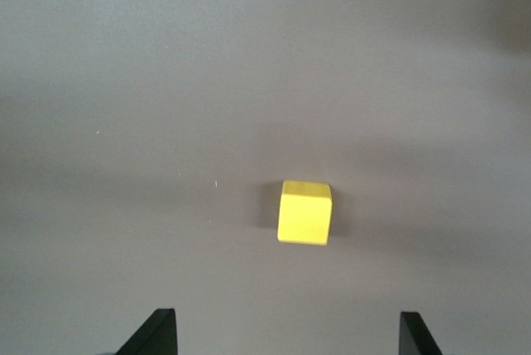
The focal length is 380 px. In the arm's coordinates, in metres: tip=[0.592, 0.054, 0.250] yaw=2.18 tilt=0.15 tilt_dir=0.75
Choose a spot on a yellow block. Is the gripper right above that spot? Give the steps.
Yellow block: pixel (306, 201)
Going straight down, the gripper lands at: (298, 174)
Error right in the image ≈ 0.008 m
Error up in the image ≈ -0.015 m
Image right, in the arm's axes = (cos(yaw), sin(yaw)) = (cos(2.18), sin(2.18)) = (-0.572, 0.820)
Image up, in the arm's axes = (-sin(yaw), cos(yaw)) = (-0.820, -0.572)
Move = error right × image right + error up × image up = 0.008 × (-0.572, 0.820) + (-0.015) × (-0.820, -0.572) = (0.008, 0.015) m
Goal = tip + move = (0.592, 0.054) + (0.008, 0.015) = (0.600, 0.069) m
Length of the move = √(0.008² + 0.015²) = 0.017 m
Lined up (within 0.02 m)? 0.017 < 0.02, so yes
